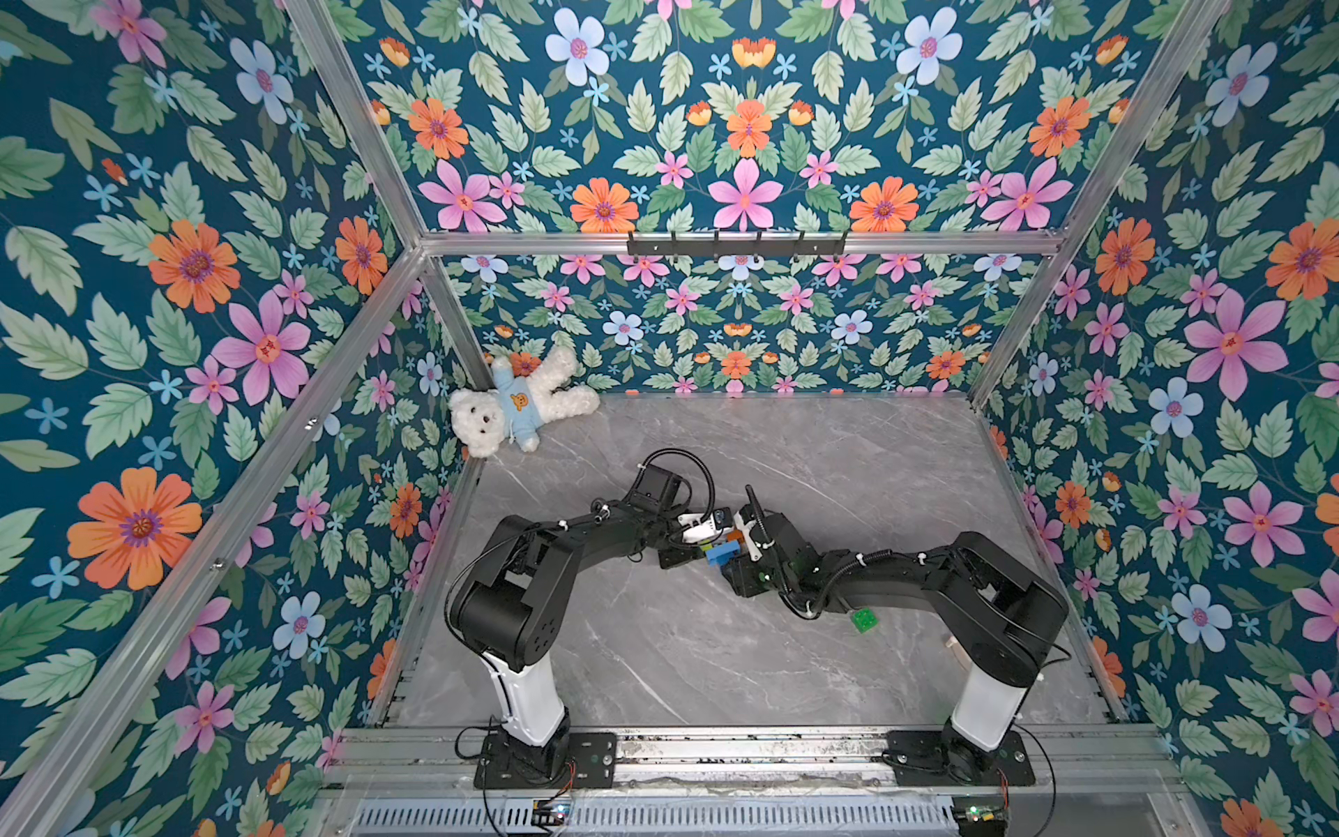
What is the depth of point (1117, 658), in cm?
85.4
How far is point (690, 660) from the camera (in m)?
0.850
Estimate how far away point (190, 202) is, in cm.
56.0
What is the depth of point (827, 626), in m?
0.881
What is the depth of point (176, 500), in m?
0.546
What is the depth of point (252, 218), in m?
0.638
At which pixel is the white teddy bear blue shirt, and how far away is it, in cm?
(513, 411), 109.6 cm
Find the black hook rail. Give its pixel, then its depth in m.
(802, 246), 0.930 m
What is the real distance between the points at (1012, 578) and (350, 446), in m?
0.928
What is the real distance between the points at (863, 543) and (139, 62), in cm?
115.3
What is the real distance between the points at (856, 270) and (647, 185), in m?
0.435
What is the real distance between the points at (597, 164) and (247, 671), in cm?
86.6
